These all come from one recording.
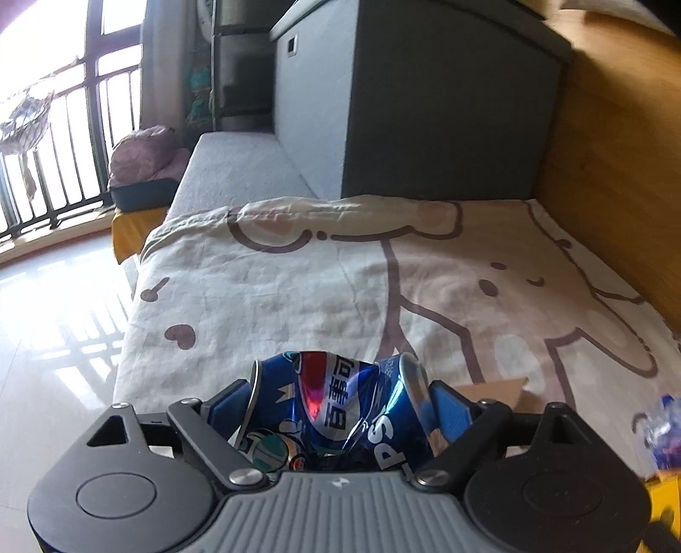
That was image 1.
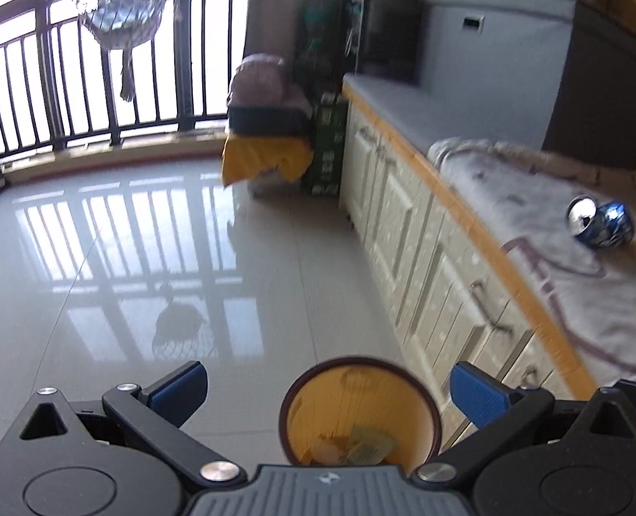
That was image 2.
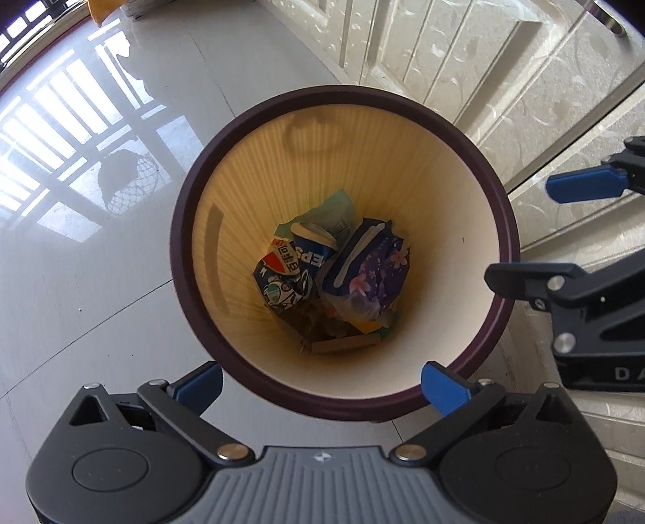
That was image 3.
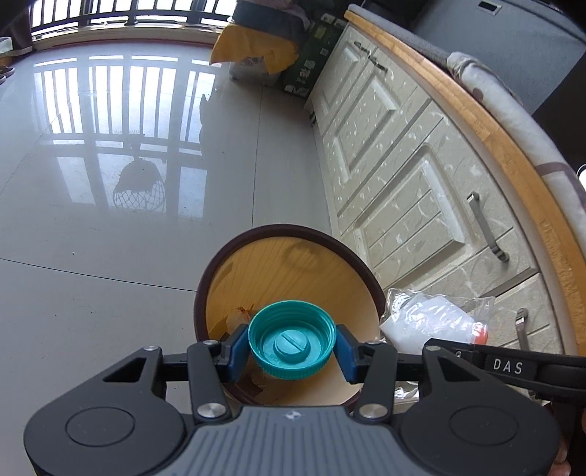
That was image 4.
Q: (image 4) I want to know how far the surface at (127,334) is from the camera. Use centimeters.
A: Relative to the camera, the surface at (127,334) sits at a depth of 43.9 centimeters.
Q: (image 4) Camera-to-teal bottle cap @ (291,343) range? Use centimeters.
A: The teal bottle cap @ (291,343) appears at a camera distance of 14.0 centimeters.
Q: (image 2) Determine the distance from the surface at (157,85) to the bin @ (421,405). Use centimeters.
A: A string stretched from the surface at (157,85) to the bin @ (421,405) would measure 191.2 centimeters.
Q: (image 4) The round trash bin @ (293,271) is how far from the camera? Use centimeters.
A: Judging by eye, the round trash bin @ (293,271) is 42.9 centimeters from the camera.
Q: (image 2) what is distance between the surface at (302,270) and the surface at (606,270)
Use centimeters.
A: The distance of the surface at (302,270) from the surface at (606,270) is about 91.1 centimeters.
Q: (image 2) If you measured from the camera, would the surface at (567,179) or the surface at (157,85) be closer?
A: Comparing the surface at (567,179) with the surface at (157,85), the nearer to the camera is the surface at (567,179).
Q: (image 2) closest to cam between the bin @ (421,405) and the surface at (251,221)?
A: Comparing the bin @ (421,405) and the surface at (251,221), the smaller distance from the camera belongs to the bin @ (421,405).
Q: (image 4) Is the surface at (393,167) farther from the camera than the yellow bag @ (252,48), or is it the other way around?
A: In terms of distance to the camera, between the surface at (393,167) and the yellow bag @ (252,48) the larger belongs to the yellow bag @ (252,48).
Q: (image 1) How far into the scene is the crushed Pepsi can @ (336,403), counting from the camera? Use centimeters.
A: Judging by eye, the crushed Pepsi can @ (336,403) is 13.5 centimeters from the camera.
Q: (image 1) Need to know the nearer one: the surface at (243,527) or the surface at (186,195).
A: Measured from the camera, the closer of the surface at (243,527) and the surface at (186,195) is the surface at (243,527).
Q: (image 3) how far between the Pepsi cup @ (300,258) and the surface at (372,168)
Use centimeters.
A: The distance separating the Pepsi cup @ (300,258) and the surface at (372,168) is roughly 12.2 centimeters.
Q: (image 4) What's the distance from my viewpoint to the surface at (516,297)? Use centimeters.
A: The estimated depth of the surface at (516,297) from the camera is 22.8 centimeters.
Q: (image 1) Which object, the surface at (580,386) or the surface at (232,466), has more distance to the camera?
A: Comparing the surface at (232,466) and the surface at (580,386), the more distant object is the surface at (580,386).
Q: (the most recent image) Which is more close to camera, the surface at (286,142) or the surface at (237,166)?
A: When the surface at (286,142) and the surface at (237,166) are compared by distance to the camera, the closer is the surface at (237,166).
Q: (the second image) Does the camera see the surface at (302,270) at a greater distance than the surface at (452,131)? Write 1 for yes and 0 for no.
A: 1
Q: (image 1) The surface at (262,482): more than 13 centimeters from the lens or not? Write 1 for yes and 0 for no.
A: 0
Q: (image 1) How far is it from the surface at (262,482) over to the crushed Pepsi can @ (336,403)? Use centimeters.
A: The distance of the surface at (262,482) from the crushed Pepsi can @ (336,403) is about 7.9 centimeters.
